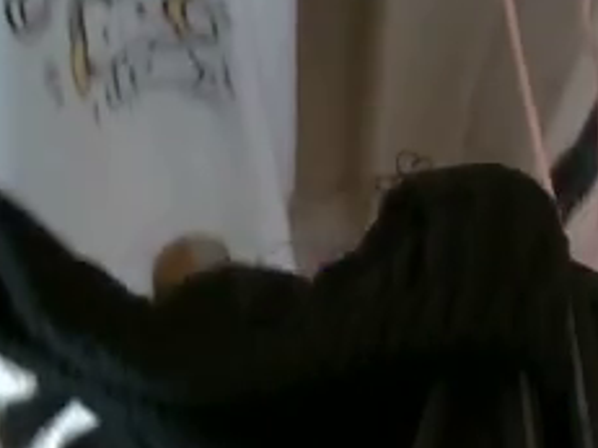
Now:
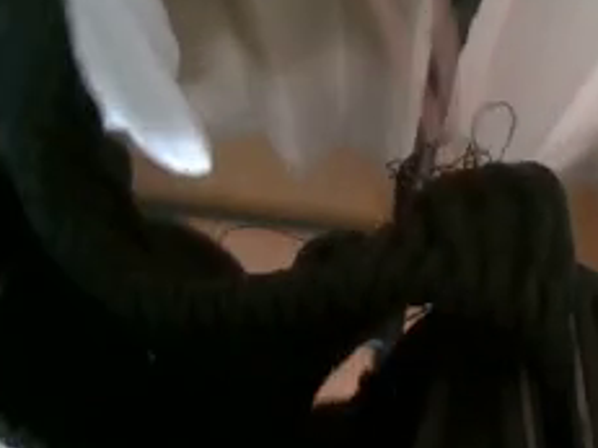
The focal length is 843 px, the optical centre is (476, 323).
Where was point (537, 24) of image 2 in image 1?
out of view
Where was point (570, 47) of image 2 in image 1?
out of view
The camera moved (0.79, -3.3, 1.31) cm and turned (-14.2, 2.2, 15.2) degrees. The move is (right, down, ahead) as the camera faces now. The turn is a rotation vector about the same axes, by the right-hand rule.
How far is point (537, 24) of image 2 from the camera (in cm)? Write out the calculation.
Same point in image 1: out of view, so can't triangulate
Depth ≈ 95.9 cm
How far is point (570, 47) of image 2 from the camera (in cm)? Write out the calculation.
Same point in image 1: out of view, so can't triangulate
Depth ≈ 95.4 cm
